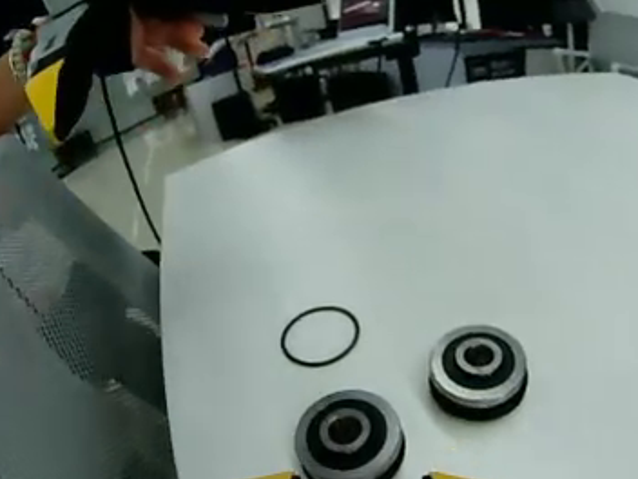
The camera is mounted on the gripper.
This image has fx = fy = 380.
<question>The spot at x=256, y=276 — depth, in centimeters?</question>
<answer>26.5 cm.</answer>
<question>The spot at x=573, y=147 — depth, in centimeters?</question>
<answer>35.3 cm.</answer>
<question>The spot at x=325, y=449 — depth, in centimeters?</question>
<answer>12.4 cm.</answer>
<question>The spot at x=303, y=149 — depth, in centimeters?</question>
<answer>48.7 cm.</answer>
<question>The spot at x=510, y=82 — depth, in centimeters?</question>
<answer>68.0 cm.</answer>
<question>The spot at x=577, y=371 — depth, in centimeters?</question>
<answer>14.1 cm.</answer>
